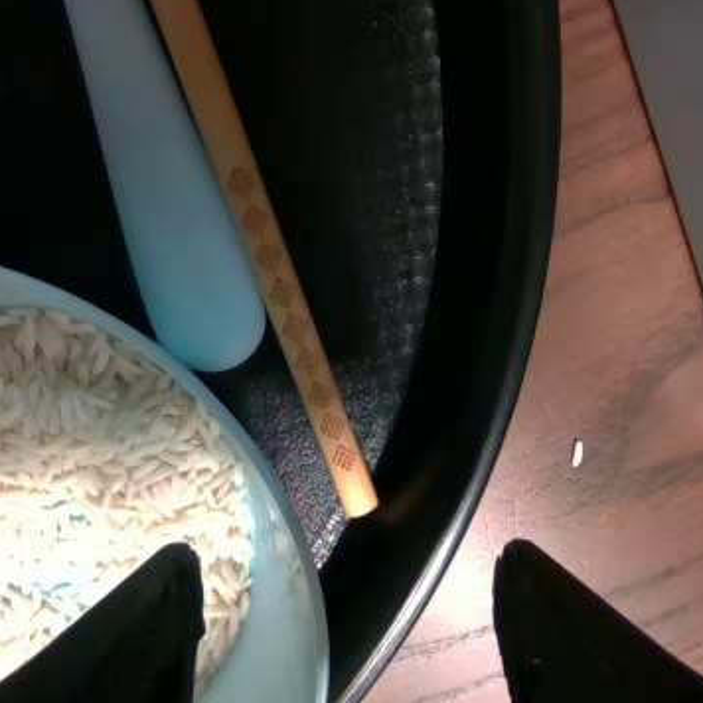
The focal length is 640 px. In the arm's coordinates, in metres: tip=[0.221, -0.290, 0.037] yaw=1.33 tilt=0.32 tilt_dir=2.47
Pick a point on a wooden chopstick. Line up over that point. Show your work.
Wooden chopstick: at (348, 463)
Where the gripper would land: (320, 476)
Gap right in the picture: about 0.005 m
Gap up in the picture: about 0.004 m
Picture right, in the arm's axes = (cos(yaw), sin(yaw)) = (cos(1.33), sin(1.33)) = (0.238, 0.971)
Picture up, in the arm's axes = (-sin(yaw), cos(yaw)) = (-0.971, 0.238)
Move = gap right * picture right + gap up * picture up = 0.005 * (0.238, 0.971) + 0.004 * (-0.971, 0.238) = (-0.003, 0.006) m
Goal = tip + move = (0.221, -0.290) + (-0.003, 0.006) = (0.218, -0.284) m
Distance to move = sqrt((-0.003)^2 + 0.006^2) = 0.007 m
Lined up before moving (within 0.02 m)? 0.007 < 0.02, so yes
